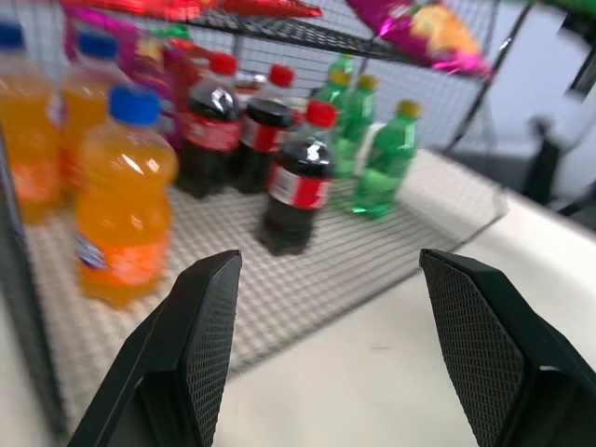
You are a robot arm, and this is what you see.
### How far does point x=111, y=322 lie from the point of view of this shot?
25.9 centimeters.

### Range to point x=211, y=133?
36.6 centimeters.

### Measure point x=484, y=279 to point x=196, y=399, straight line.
6.1 centimeters.

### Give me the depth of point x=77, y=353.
23.3 centimeters.

